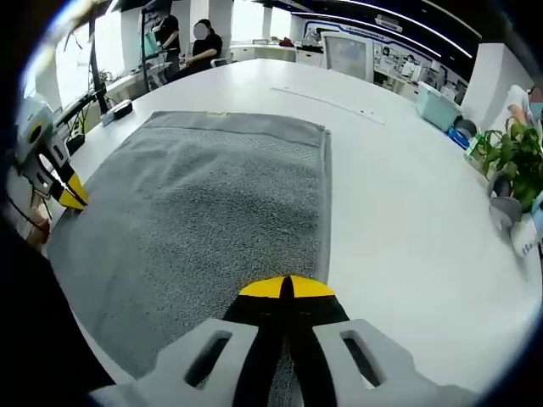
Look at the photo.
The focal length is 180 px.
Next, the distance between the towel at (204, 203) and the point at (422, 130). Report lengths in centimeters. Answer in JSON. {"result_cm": 56.5}
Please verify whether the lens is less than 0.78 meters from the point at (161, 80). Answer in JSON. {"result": false}
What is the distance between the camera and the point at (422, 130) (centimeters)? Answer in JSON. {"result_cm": 37.4}
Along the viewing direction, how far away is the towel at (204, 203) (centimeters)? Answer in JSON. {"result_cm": 14.7}
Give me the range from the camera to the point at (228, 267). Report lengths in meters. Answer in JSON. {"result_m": 0.117}
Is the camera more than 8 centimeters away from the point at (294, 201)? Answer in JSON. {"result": true}
